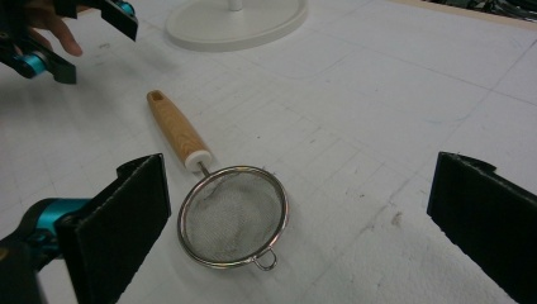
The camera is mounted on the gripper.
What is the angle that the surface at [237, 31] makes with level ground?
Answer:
0 deg
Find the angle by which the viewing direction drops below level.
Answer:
47 deg
